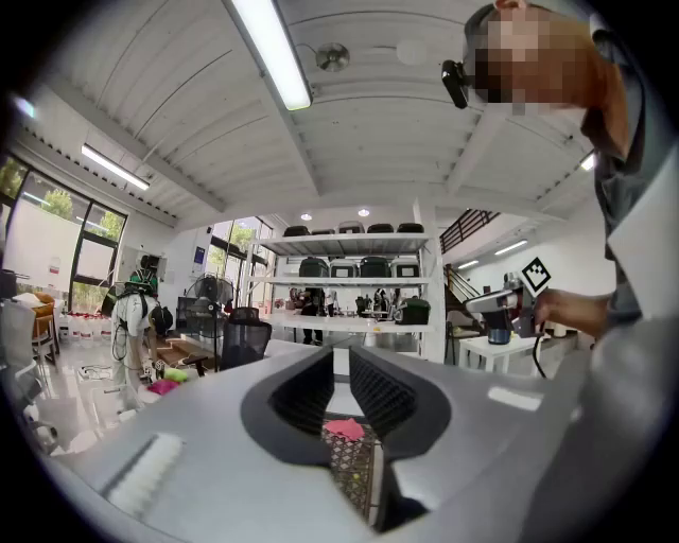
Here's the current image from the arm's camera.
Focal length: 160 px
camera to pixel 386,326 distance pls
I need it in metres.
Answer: It's 1.299 metres away.
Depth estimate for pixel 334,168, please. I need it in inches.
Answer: About 73.8 inches from the camera.
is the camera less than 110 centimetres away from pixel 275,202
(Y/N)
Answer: N
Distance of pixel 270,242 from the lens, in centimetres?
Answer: 163.9 centimetres or so.
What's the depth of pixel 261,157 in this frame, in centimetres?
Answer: That's 164.4 centimetres.
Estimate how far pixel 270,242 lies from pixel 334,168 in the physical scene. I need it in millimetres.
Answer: That's roughly 1263 millimetres.
